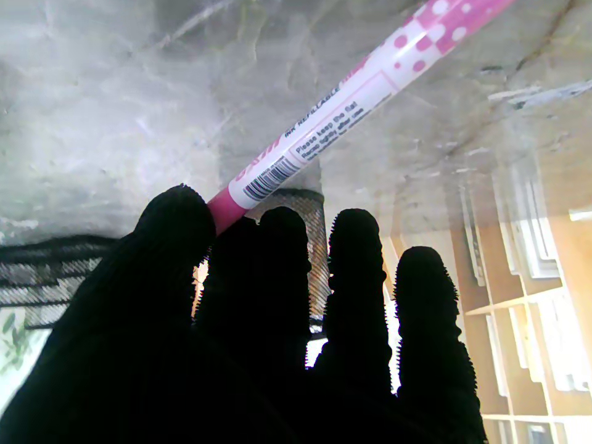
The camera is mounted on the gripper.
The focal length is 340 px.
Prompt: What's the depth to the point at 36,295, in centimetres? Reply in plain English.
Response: In this image, the depth of the point at 36,295 is roughly 37.9cm.

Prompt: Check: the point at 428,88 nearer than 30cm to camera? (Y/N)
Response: Y.

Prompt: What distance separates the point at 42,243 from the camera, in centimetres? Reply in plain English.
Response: From the lens, the point at 42,243 is about 34.4cm away.

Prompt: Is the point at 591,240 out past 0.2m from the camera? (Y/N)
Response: Y.

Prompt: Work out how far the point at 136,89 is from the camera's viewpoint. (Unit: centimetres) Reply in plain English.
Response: The range from the camera to the point at 136,89 is 10.6cm.

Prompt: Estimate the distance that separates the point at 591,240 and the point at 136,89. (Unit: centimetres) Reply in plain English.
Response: The actual distance between the point at 591,240 and the point at 136,89 is close to 49.9cm.

